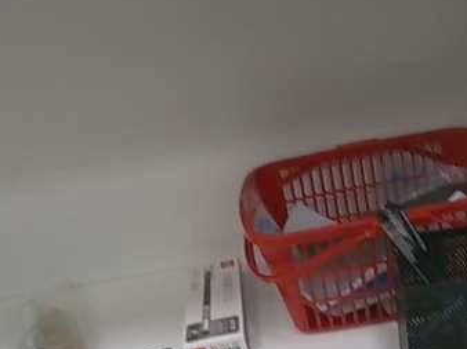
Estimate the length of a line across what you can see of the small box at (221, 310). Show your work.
True span ≈ 5.7 cm
Edge pixels: (185, 314), (243, 308)
Span in the image = √((243 - 185)² + (314 - 308)²) = 58 px
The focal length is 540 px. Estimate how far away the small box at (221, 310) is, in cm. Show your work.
Distance = focal length × true span / span in the image = 540 × 5.7 / 58 = 53.1 cm
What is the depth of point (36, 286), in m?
0.655
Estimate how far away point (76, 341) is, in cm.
52.7
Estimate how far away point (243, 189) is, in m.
0.514
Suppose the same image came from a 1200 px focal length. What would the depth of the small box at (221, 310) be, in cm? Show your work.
Distance = focal length × true span / span in the image = 1200 × 5.7 / 58 = 117.9 cm
